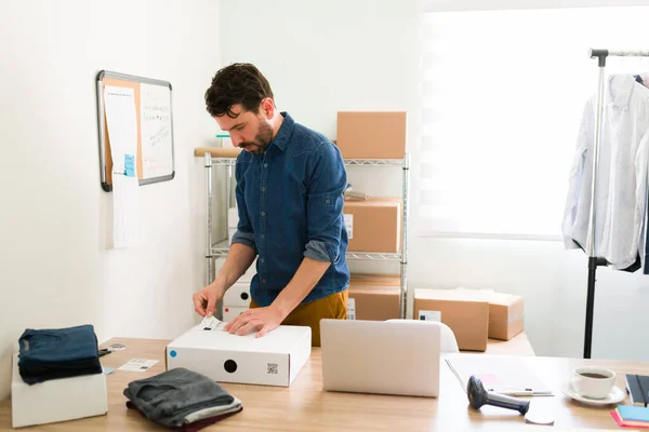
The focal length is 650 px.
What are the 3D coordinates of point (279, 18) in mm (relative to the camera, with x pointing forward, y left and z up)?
(3744, 260, 1143)

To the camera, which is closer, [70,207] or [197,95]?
[70,207]

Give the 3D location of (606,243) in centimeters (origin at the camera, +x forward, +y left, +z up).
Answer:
(309, -135, -13)

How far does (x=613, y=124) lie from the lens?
3.07 meters

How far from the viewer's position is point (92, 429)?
5.10ft

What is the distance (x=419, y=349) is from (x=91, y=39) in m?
1.60

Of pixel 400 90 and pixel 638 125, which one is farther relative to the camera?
pixel 400 90

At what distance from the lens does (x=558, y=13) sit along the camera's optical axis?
352cm

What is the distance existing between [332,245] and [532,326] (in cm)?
214

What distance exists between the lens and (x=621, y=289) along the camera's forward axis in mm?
3650

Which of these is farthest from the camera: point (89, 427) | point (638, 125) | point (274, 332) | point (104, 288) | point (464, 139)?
point (464, 139)

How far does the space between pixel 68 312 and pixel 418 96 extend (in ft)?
7.42

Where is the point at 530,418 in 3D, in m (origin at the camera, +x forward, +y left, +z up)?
(1.56, -0.50, -0.49)

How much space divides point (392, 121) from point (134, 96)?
1.27 meters

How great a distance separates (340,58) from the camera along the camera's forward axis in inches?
146

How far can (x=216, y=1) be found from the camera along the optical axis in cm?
370

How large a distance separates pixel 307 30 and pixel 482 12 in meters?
0.98

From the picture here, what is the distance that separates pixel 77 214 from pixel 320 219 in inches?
33.9

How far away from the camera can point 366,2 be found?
3650 mm

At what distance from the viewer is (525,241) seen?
12.2ft

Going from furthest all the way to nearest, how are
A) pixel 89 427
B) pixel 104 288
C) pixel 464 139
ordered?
pixel 464 139, pixel 104 288, pixel 89 427

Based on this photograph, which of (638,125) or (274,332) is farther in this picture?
(638,125)

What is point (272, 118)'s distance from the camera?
2.10 metres
